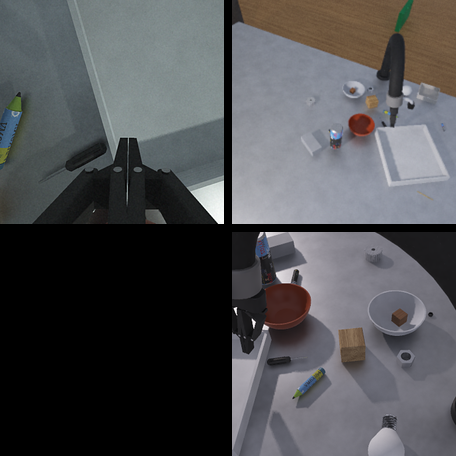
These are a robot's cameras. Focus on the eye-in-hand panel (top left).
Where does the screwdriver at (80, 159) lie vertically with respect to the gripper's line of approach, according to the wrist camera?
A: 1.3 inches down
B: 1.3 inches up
A
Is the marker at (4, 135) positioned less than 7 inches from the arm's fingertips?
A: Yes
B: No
A
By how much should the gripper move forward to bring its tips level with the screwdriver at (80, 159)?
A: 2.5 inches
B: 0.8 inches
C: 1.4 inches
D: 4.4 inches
C
